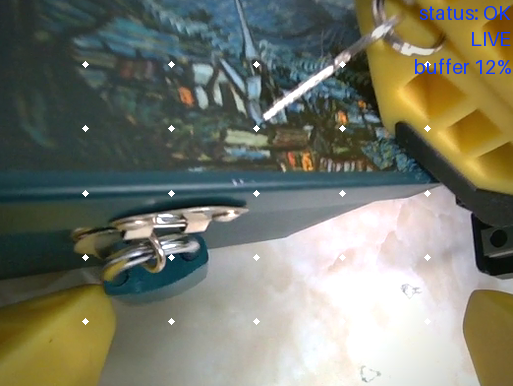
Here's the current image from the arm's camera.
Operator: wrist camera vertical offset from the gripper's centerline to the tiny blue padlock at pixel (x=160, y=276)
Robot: Go 1.2 centimetres up.
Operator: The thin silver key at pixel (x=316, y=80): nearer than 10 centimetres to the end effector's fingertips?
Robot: Yes
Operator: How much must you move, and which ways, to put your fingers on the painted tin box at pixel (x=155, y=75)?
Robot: That's 2.1 centimetres to the left, 5.8 centimetres up and 0.9 centimetres back.
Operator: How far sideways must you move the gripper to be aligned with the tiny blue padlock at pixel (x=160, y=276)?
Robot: Should be 2.9 centimetres to the left.
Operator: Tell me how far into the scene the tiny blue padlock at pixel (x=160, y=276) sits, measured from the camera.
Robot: The depth is 8.7 centimetres.
